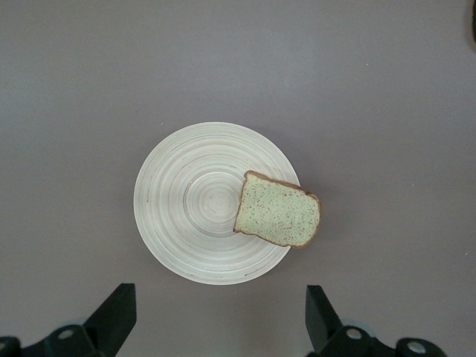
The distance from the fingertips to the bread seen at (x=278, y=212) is 34.1 cm.
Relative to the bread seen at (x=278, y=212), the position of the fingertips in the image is lower.
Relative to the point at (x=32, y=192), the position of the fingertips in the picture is lower.
